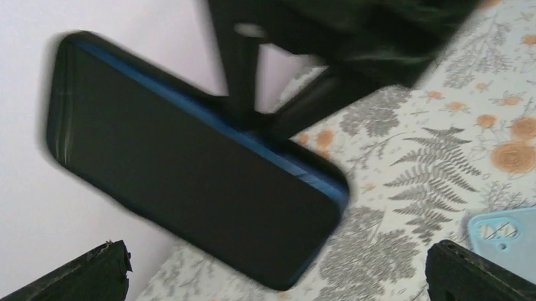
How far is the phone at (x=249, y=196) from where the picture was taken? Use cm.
14.5
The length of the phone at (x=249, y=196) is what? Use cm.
14.6
